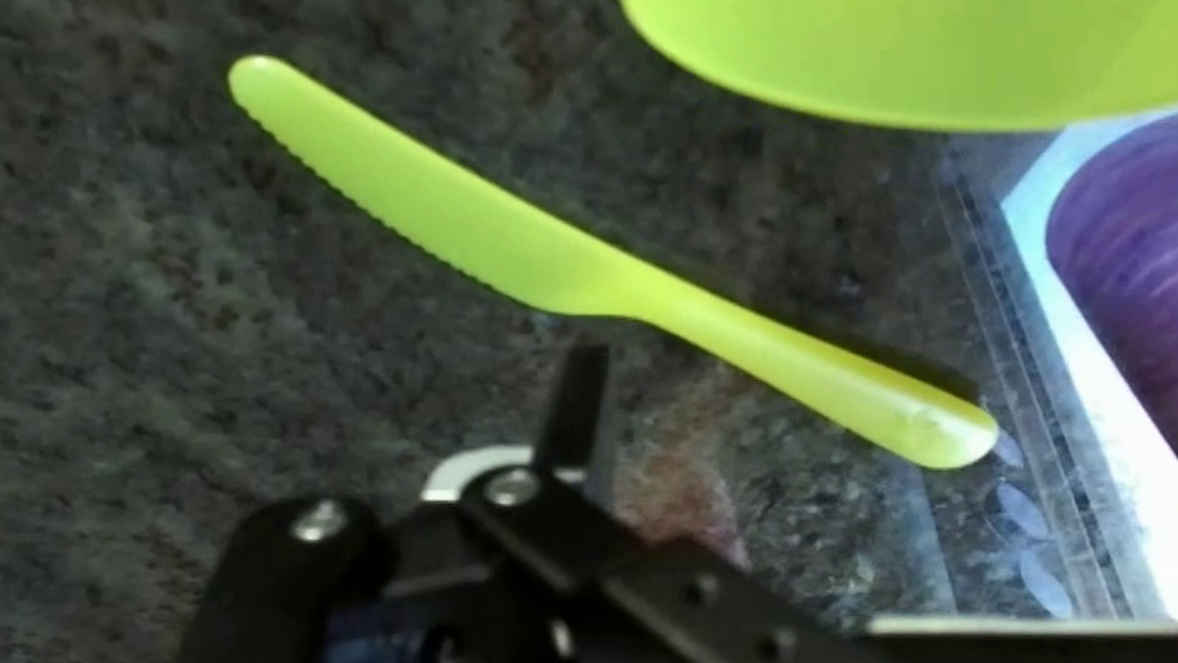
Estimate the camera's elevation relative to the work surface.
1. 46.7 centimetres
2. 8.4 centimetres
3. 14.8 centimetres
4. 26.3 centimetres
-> 3
